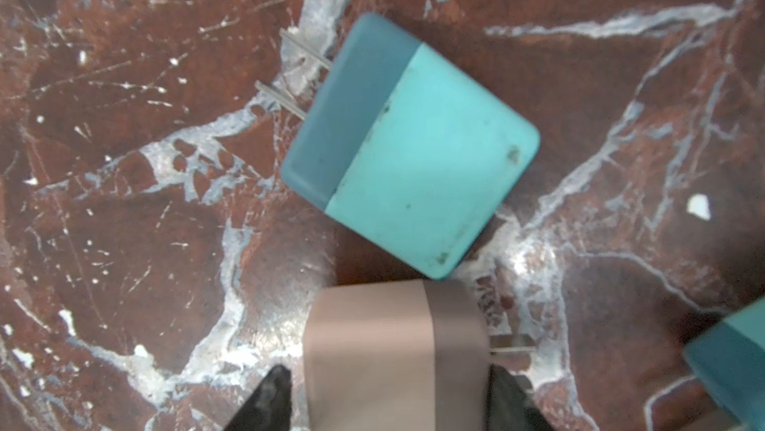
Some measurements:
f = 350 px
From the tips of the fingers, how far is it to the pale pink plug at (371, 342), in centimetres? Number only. 1.7
